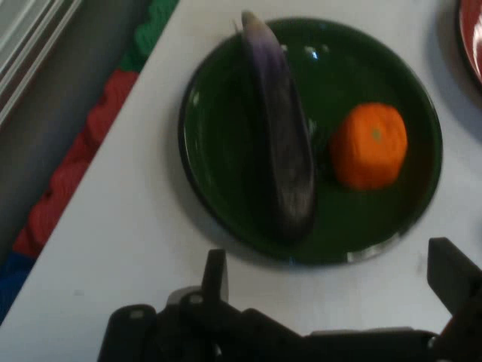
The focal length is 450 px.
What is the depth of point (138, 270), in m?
0.36
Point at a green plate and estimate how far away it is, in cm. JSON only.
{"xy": [226, 136], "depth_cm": 40.3}
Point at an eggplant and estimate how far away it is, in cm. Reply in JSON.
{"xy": [280, 128], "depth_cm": 36.8}
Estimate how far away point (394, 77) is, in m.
0.41
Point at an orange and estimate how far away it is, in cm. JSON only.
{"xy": [368, 145], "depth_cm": 36.9}
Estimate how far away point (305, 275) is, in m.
0.37
